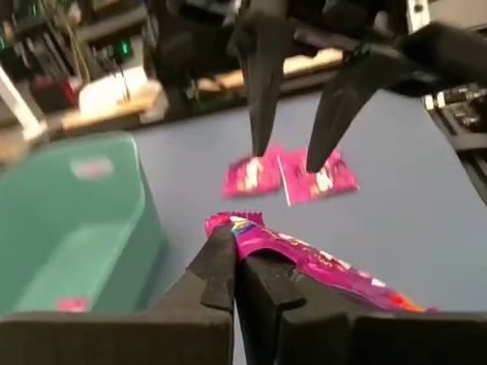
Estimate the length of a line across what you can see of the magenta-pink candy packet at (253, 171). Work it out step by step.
Physical span ~ 6.8 cm
Edge pixels: (225, 176), (278, 167)
Apparent span = sqrt((278 - 225)**2 + (176 - 167)**2) = 54 px
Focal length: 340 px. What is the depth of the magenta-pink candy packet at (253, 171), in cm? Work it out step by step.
Depth = focal length * physical span / apparent span = 340 * 6.8 / 54 = 42.8 cm
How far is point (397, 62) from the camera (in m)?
0.196
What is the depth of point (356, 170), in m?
0.372
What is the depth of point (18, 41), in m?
4.143
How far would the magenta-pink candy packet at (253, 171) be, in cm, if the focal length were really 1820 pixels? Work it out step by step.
Depth = focal length * physical span / apparent span = 1820 * 6.8 / 54 = 229.2 cm
